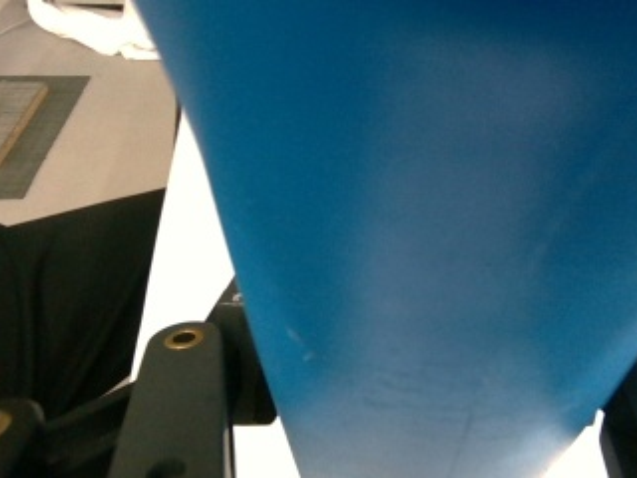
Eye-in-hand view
lens-to-surface at [329, 423] distance - 74 millimeters
dist the surface at [46, 62] to the surface at [405, 96] - 2023 millimeters
the surface at [212, 78] depth estimate - 42 millimeters
